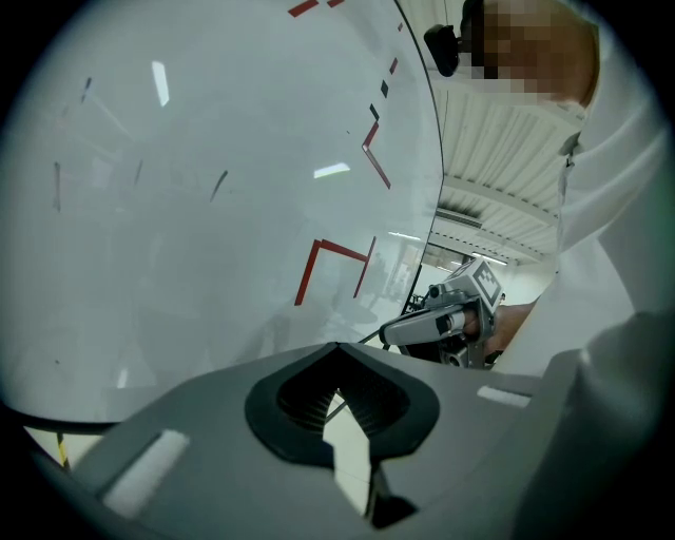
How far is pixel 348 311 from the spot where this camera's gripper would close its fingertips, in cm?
19.2

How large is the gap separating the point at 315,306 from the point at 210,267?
0.466 feet

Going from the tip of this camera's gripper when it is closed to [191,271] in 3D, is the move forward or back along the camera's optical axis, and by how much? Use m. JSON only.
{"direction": "back", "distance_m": 0.022}

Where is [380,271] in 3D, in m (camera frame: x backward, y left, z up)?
(-0.366, -0.098, -0.008)

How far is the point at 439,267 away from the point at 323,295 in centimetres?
506.1

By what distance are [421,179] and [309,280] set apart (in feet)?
1.521

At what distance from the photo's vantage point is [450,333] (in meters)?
0.158

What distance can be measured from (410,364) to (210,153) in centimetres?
16.9

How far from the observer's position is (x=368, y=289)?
1.125ft

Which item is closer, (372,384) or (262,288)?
(372,384)

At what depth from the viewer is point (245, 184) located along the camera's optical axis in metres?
0.099

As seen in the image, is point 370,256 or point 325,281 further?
point 370,256

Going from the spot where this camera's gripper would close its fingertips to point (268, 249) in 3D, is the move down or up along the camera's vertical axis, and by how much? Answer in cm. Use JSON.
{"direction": "up", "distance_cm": 7.0}

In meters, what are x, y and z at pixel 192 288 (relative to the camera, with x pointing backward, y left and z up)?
(-0.091, 0.105, -0.015)

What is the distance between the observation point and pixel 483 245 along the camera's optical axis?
3.204m

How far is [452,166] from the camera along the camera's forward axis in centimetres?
174.2

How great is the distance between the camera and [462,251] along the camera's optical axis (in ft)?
11.996

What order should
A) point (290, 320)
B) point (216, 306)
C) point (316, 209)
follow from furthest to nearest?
point (290, 320), point (316, 209), point (216, 306)

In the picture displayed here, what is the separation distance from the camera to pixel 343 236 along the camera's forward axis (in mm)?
213

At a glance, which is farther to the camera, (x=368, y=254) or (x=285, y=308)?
(x=368, y=254)

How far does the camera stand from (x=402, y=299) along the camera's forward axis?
71.3cm

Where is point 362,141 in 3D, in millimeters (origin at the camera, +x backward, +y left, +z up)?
(-177, -32, 168)

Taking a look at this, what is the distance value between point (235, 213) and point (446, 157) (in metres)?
2.613

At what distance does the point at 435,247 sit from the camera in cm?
421.4

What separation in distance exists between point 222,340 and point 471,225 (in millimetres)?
3983

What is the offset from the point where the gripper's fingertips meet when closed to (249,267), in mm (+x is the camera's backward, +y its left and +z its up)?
(-14, 83, 54)

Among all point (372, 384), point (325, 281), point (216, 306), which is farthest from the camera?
point (325, 281)
